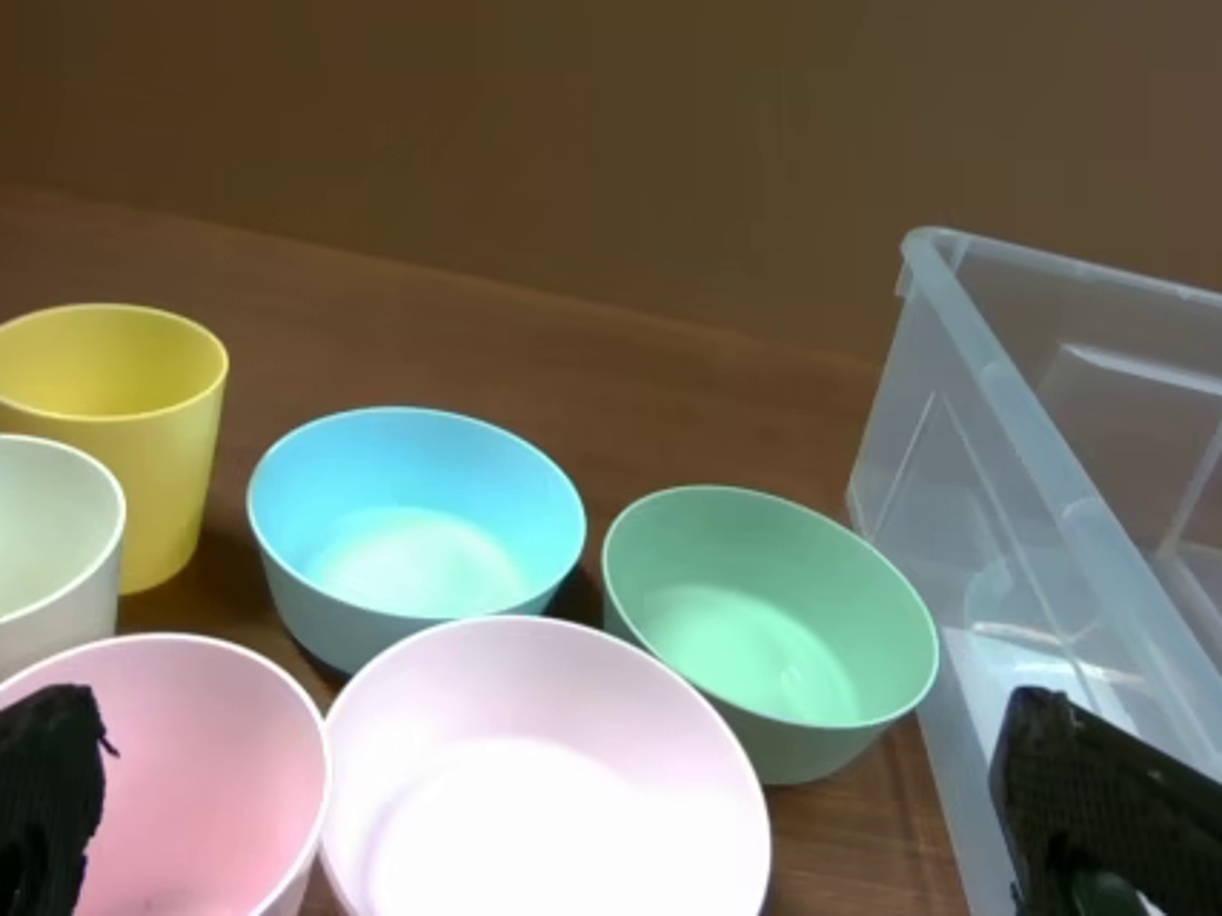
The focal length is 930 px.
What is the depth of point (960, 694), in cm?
31.9
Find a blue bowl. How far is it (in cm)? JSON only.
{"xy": [416, 513], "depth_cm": 38.8}
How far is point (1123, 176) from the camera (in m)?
0.563
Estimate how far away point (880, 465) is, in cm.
41.8
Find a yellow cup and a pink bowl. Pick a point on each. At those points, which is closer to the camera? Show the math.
Yellow cup: at (98, 373), depth ≈ 33.4 cm
Pink bowl: at (548, 791), depth ≈ 28.2 cm
Compare the depths: 28.2 < 33.4
Closer to the camera: pink bowl
